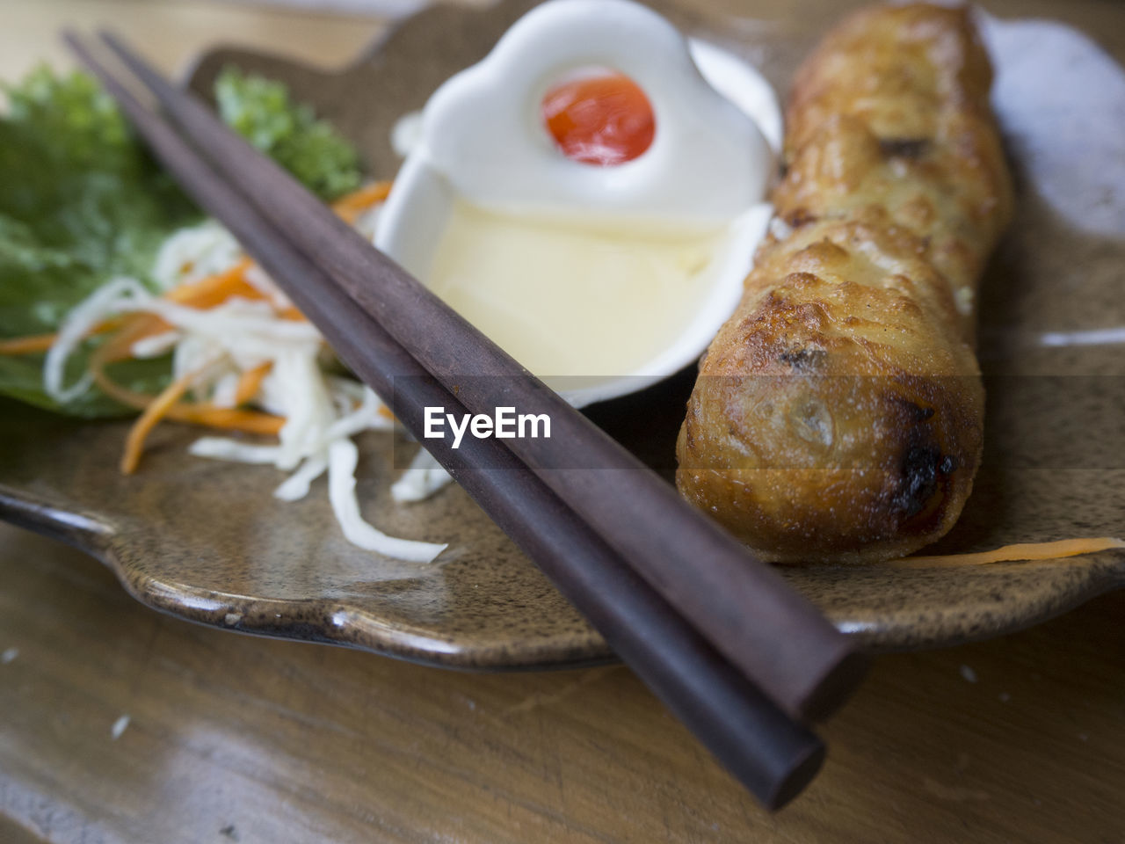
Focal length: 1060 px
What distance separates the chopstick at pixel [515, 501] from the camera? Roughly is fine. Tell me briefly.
The chopstick at pixel [515, 501] lies at roughly 20 cm from the camera.

